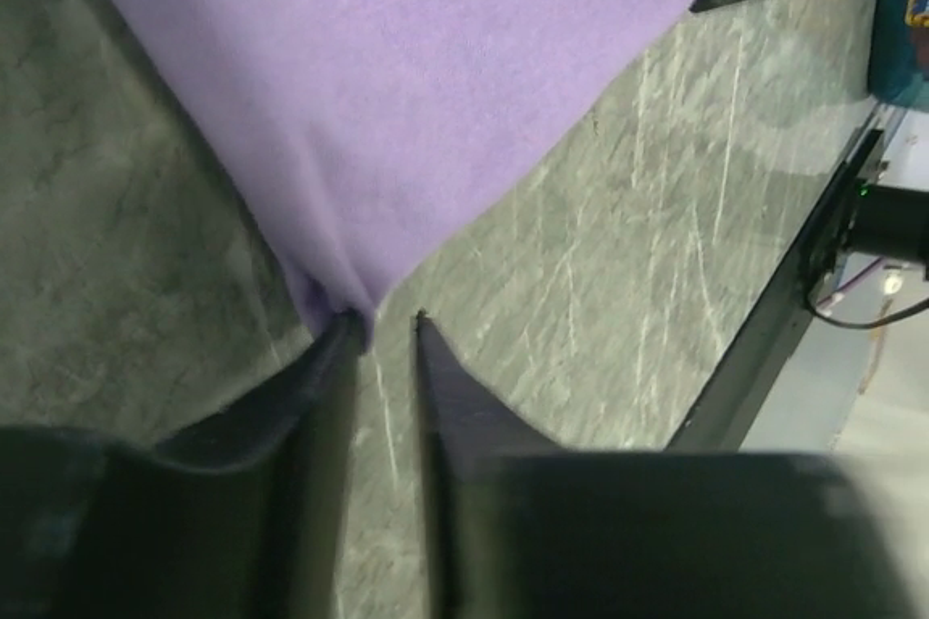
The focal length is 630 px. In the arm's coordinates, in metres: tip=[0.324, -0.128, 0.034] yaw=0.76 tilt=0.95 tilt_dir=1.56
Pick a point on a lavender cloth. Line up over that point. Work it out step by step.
Lavender cloth: pixel (378, 36)
Going straight down, the gripper lands at: (357, 316)
Error right in the image: about 0.005 m
Error up in the image: about 0.066 m
Image right, in the arm's axes = (cos(yaw), sin(yaw)) = (cos(0.76), sin(0.76)) = (0.725, 0.689)
Image up, in the arm's axes = (-sin(yaw), cos(yaw)) = (-0.689, 0.725)
Move = error right * image right + error up * image up = 0.005 * (0.725, 0.689) + 0.066 * (-0.689, 0.725) = (-0.042, 0.051) m
Goal = tip + move = (0.324, -0.128) + (-0.042, 0.051) = (0.282, -0.077) m
Distance to move = sqrt((-0.042)^2 + 0.051^2) = 0.066 m
Lined up to begin with (within 0.02 m)? 0.066 >= 0.02, so no
